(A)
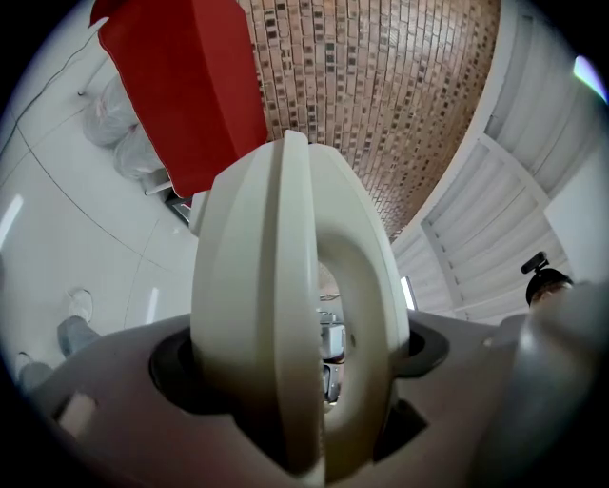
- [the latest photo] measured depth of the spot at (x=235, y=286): 2.4 inches
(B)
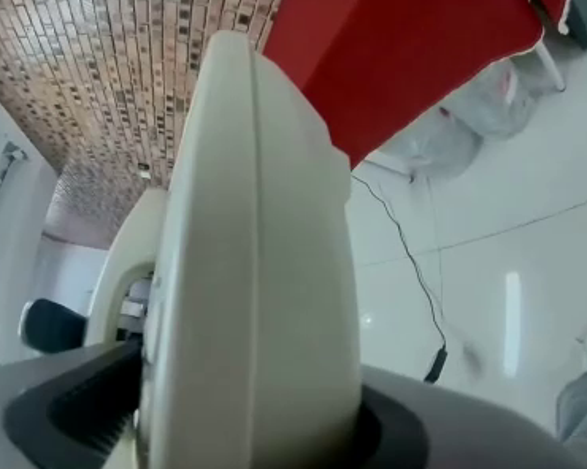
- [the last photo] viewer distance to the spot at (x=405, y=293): 40.4 inches
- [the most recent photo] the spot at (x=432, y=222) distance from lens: 37.2 inches
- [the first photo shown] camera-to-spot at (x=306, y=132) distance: 35.3 inches
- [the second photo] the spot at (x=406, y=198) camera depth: 41.3 inches
